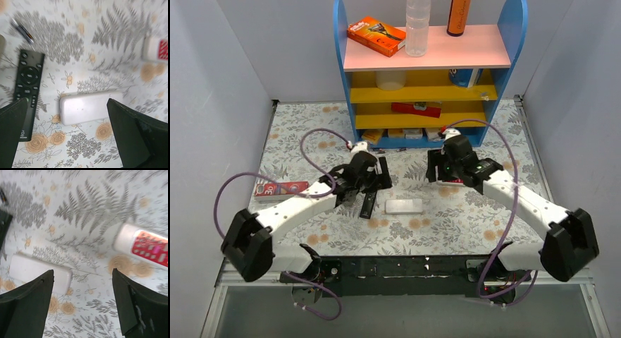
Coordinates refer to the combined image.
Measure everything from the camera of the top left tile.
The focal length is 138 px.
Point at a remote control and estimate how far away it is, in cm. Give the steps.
Pixel: (30, 75)
Endpoints: (13, 94), (37, 97)
Size in pixels = sqrt((37 - 13)^2 + (97 - 94)^2) = 24 px
Real size ≈ 3.7 cm
Distance from the camera = focal length * real size / size in pixels = 138 * 3.7 / 24 = 21.3 cm
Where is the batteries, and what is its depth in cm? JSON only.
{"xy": [22, 31], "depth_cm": 21.3}
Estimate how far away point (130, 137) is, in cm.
9.6
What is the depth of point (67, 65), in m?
0.252
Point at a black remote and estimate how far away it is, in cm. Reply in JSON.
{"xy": [28, 91], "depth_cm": 22.0}
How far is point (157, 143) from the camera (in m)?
0.069
